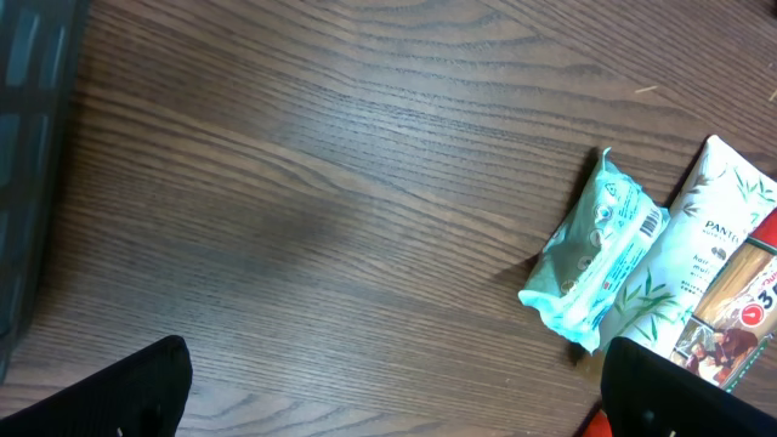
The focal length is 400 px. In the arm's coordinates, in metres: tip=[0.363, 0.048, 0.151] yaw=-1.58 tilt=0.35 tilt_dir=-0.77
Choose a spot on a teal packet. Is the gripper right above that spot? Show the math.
Teal packet: pixel (613, 225)
Where the gripper would land: (326, 221)
Gap right in the image ≈ 0.187 m
Gap up in the image ≈ -0.002 m
Image right, in the arm's axes = (cos(yaw), sin(yaw)) = (cos(-1.58), sin(-1.58)) = (-0.009, -1.000)
Image up, in the arm's axes = (-sin(yaw), cos(yaw)) = (1.000, -0.009)
Move = gap right × image right + gap up × image up = 0.187 × (-0.009, -1.000) + (-0.002) × (1.000, -0.009) = (-0.004, -0.187) m
Target = tip + move = (0.363, 0.048) + (-0.004, -0.187) = (0.359, -0.139) m
Distance to move = √((-0.004)² + (-0.187)²) = 0.187 m
Lined up (within 0.02 m)? 0.187 ≥ 0.02, so no
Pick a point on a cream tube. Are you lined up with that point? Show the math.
Cream tube: pixel (724, 202)
Where the gripper would land: (326, 221)
Gap right in the image ≈ 0.286 m
Gap up in the image ≈ 0.010 m
Image right, in the arm's axes = (cos(yaw), sin(yaw)) = (cos(-1.58), sin(-1.58)) = (-0.009, -1.000)
Image up, in the arm's axes = (-sin(yaw), cos(yaw)) = (1.000, -0.009)
Move = gap right × image right + gap up × image up = 0.286 × (-0.009, -1.000) + 0.010 × (1.000, -0.009) = (0.007, -0.286) m
Target = tip + move = (0.363, 0.048) + (0.007, -0.286) = (0.370, -0.238) m
Distance to move = √(0.007² + (-0.286)²) = 0.286 m
Lined up (within 0.02 m)? 0.286 ≥ 0.02, so no
